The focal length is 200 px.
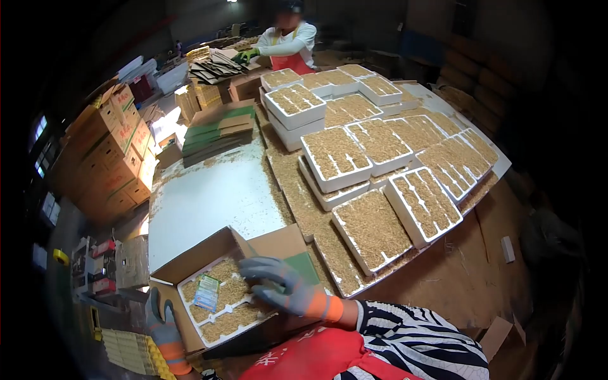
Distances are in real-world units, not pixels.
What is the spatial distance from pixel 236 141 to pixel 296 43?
0.74 meters

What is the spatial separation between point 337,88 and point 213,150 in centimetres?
80.6

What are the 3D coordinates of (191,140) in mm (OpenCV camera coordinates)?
(-766, -317, 913)

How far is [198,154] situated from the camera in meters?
0.95

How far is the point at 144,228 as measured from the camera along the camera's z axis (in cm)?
154.5

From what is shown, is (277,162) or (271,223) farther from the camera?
(277,162)

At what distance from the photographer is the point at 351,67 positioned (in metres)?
1.23

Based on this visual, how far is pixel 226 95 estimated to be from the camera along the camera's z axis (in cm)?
298.2

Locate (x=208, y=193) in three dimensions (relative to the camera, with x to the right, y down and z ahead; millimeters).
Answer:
(-573, -10, 860)

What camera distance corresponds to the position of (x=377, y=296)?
1.24 metres

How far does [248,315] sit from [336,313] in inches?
8.31

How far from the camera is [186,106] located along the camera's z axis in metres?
2.95

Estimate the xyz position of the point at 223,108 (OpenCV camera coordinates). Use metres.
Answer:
(-0.646, -0.559, 1.059)

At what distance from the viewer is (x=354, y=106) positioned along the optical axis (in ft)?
3.33

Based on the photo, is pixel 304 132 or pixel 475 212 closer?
pixel 304 132

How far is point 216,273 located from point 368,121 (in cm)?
79.0

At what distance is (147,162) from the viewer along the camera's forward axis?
5.843ft

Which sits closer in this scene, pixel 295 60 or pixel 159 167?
pixel 159 167

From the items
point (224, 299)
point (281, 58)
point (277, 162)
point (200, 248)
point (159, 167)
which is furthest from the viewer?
point (281, 58)

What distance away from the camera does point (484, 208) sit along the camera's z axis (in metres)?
1.84

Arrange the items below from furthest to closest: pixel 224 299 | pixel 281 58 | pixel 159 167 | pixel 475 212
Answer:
pixel 475 212, pixel 281 58, pixel 159 167, pixel 224 299

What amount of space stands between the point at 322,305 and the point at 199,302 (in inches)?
12.11

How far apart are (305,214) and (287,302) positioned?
1.471 feet
